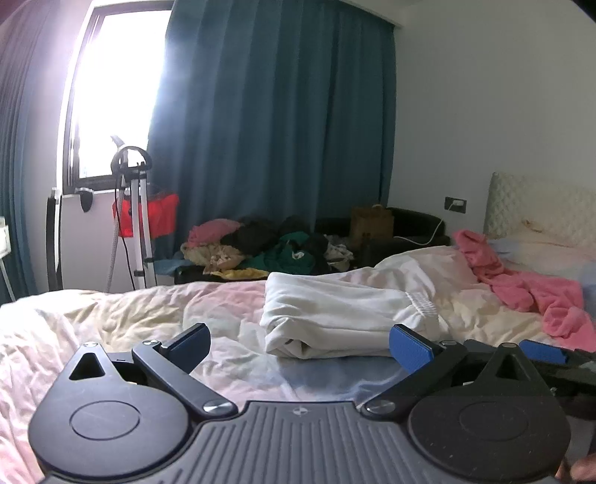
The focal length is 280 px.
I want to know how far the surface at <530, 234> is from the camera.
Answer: Maybe 999mm.
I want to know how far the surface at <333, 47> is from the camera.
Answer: Maybe 1737mm.
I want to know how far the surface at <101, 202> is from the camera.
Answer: Maybe 1507mm.
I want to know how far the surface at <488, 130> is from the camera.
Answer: Maybe 1285mm.
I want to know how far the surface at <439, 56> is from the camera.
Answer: Maybe 1496mm.
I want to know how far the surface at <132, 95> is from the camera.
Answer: Maybe 1435mm.
